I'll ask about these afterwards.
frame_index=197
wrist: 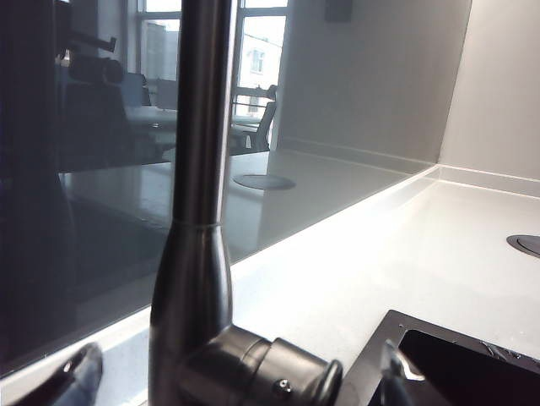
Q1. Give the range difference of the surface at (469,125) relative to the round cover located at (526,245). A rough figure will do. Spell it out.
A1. Forty-one centimetres

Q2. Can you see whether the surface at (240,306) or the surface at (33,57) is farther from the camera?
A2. The surface at (240,306)

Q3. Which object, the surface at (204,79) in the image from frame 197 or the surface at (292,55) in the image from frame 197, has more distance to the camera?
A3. The surface at (292,55) in the image from frame 197

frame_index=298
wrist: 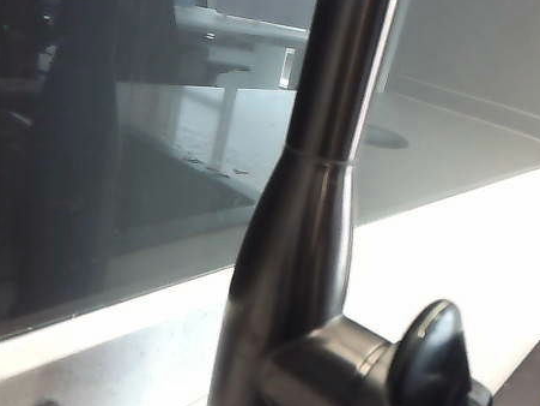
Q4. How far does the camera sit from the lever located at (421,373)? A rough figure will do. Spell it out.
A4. Nine centimetres

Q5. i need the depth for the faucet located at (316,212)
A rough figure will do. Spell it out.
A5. Seventeen centimetres

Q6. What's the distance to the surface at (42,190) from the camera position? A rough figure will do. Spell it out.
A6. Twenty centimetres

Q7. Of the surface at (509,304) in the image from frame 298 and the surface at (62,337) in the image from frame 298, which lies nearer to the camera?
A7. The surface at (62,337) in the image from frame 298

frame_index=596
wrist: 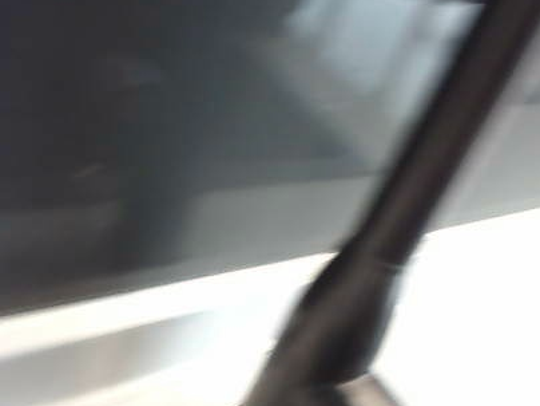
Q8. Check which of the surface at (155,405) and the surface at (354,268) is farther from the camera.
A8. The surface at (155,405)

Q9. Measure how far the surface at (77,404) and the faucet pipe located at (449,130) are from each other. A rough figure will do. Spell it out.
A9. Twenty-one centimetres

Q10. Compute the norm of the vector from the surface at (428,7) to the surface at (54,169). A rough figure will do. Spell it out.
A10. Sixteen centimetres

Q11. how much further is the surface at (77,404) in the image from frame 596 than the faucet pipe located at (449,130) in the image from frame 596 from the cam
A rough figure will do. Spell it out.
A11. Eleven centimetres

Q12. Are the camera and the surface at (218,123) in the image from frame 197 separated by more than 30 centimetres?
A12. No

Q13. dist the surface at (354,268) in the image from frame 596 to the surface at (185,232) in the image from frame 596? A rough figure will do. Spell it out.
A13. Nine centimetres

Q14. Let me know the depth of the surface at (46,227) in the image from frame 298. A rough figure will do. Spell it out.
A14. Twenty centimetres

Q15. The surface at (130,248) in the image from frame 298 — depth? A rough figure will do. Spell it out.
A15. Twenty-three centimetres

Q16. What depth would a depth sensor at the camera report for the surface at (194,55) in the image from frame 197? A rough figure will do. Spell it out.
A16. Sixteen centimetres

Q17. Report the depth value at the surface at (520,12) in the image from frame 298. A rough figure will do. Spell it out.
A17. Forty-six centimetres

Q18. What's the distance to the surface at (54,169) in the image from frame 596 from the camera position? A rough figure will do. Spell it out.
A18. Twenty-one centimetres

